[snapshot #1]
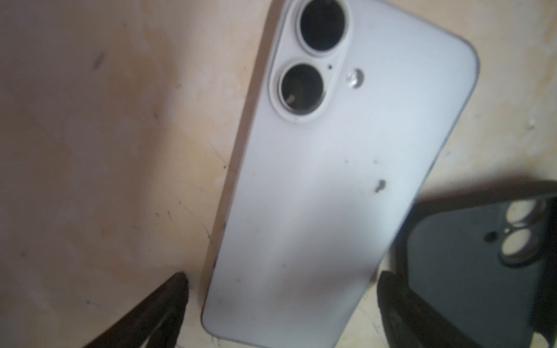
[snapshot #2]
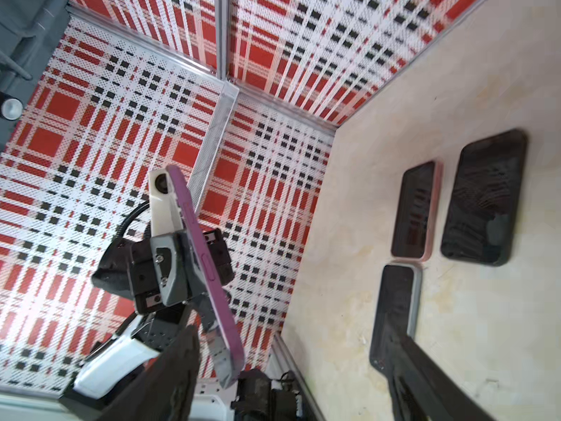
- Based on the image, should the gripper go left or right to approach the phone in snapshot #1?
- Right
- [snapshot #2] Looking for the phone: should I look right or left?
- Right
